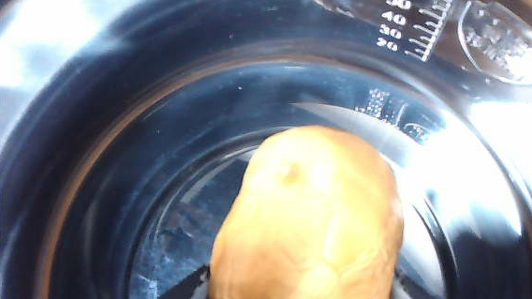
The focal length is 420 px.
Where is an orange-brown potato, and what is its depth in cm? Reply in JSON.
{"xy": [304, 251], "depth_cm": 9.9}
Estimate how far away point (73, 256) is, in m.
0.158
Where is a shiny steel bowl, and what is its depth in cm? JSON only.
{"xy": [98, 112], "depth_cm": 13.4}
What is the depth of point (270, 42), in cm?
13.8
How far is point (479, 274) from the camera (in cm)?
15.7
